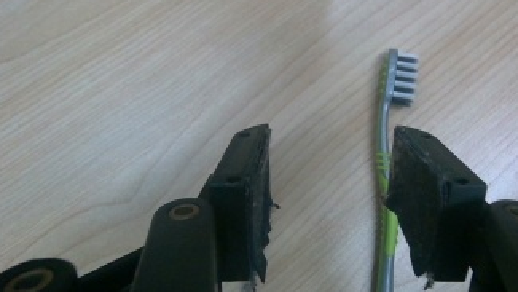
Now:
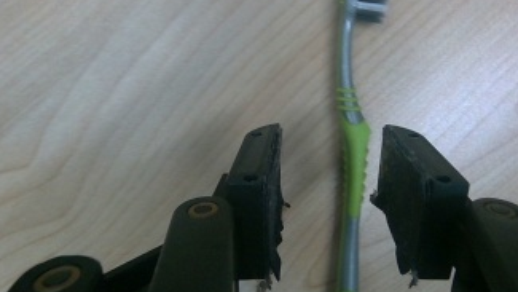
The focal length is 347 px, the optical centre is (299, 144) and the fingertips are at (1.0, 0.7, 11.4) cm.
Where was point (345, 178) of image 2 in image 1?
[382, 223]
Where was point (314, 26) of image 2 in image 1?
[360, 106]
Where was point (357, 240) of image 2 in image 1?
[392, 277]
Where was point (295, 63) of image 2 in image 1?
[344, 133]
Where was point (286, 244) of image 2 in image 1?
[326, 280]
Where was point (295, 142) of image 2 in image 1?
[342, 194]
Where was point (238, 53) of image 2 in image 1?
[301, 123]
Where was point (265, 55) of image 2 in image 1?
[321, 125]
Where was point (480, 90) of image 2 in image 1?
[487, 160]
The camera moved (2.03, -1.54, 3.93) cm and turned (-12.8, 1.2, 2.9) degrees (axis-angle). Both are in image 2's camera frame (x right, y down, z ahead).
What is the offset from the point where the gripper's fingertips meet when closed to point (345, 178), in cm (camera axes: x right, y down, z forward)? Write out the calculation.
In image 1: (382, 223)
Lens distortion: small
Without the rotation = (382, 223) rotated by (12.8, -1.2, -2.9) degrees = (374, 140)
Parallax in y = 140 - 178 = -38 px
Pixels from centre = 140 - 144 = -4 px
Depth = (focal length * move down - pixels from centre * move ahead) / parallax = (347 * (-1.54) - (-4) * 3.93) / (-38) = (-534.38 - (-15.72)) / (-38) = -518.66 / (-38) = 13.6 cm
Right of the camera = (x - centre x) * depth / focal length = (345 - 299) * 13.6 / 347 = 1.8 cm
Down from the camera = (y - centre y) * depth / focal length = (178 - 144) * 13.6 / 347 = 1.3 cm
Offset = (right, down, depth) - fingertips = (1.8, 1.3, 13.6) - (1.0, 0.7, 11.4) = (0.8, 0.6, 2.2) cm
If I closed now, would that point be between the fingertips? no
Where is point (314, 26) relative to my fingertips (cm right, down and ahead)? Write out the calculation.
In image 1: (360, 106)
Lens distortion: small
Without the rotation = (360, 106) rotated by (12.8, -1.2, -2.9) degrees = (351, 21)
Parallax in x = 351 - 314 = 37 px
Pixels from centre = 351 - 299 = 52 px
Depth = (focal length * move right - pixels from centre * move ahead) / parallax = (347 * 2.03 - 52 * 3.93) / 37 = (704.41 - 204.36) / 37 = 500.05 / 37 = 13.5 cm
Right of the camera = (x - centre x) * depth / focal length = (314 - 299) * 13.5 / 347 = 0.6 cm
Down from the camera = (y - centre y) * depth / focal length = (26 - 144) * 13.5 / 347 = -4.6 cm
Offset = (right, down, depth) - fingertips = (0.6, -4.6, 13.5) - (1.0, 0.7, 11.4) = (-0.4, -5.3, 2.1) cm
If I closed now, would that point be between the fingertips? no
